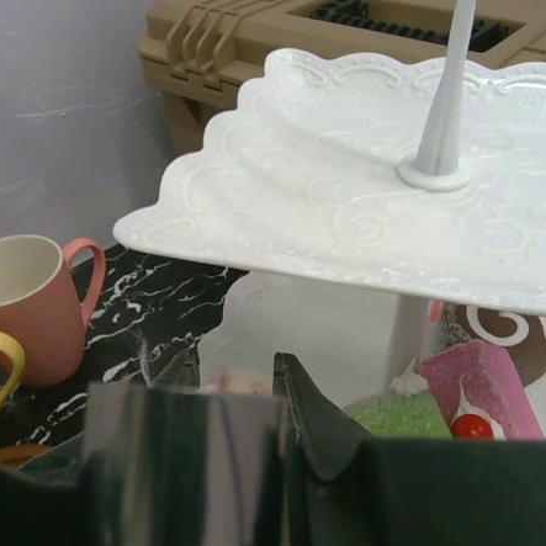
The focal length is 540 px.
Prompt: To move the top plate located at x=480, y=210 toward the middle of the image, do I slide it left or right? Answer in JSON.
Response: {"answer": "left"}

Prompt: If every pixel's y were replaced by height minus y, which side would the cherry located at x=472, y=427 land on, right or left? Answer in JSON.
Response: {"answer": "right"}

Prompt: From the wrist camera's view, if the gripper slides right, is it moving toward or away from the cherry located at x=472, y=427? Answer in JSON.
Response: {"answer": "toward"}

